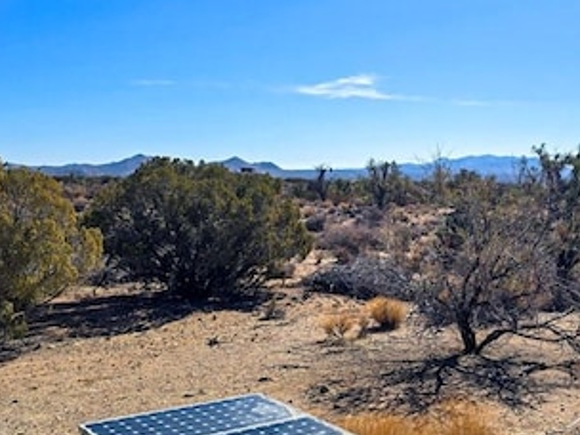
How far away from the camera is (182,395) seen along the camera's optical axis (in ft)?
35.5

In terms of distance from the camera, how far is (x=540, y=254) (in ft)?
39.9

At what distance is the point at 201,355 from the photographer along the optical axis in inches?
520

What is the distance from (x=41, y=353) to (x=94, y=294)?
6.19 metres

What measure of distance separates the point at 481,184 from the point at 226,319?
232 inches

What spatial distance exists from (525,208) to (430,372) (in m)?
3.37

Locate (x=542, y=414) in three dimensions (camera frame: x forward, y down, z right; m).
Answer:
(9.33, 2.30, 2.94)

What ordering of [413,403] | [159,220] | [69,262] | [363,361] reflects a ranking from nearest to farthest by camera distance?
[413,403] < [363,361] < [69,262] < [159,220]

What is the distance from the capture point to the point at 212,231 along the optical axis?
18560mm

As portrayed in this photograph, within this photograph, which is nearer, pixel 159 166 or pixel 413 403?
pixel 413 403

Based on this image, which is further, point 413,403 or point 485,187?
point 485,187

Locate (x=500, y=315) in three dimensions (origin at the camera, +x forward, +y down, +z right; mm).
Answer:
(12005, 1476, 3160)

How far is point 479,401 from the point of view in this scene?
32.3 feet

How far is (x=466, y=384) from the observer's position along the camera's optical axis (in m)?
10.7

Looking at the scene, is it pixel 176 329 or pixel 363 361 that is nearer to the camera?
pixel 363 361

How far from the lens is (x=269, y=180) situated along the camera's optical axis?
72.8 feet

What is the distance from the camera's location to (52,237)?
586 inches

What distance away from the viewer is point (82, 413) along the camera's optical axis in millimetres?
10185

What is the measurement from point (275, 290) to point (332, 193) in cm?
3242

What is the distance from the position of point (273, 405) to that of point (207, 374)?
196 inches

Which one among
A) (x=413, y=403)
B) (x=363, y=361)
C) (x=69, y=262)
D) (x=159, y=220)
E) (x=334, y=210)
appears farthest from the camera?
(x=334, y=210)

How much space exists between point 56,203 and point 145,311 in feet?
10.0

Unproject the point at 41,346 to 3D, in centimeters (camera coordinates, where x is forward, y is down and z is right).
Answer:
(1444, 217, -418)
